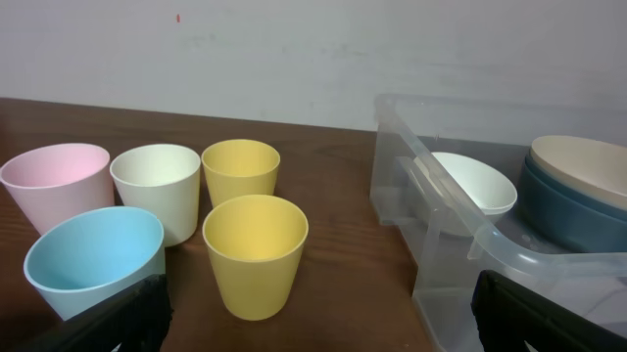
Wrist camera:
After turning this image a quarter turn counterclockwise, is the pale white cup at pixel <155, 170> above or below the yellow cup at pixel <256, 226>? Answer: below
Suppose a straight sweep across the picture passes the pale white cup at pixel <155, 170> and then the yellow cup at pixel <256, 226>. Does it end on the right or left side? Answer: right
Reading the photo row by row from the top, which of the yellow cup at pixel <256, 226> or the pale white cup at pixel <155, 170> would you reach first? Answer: the pale white cup
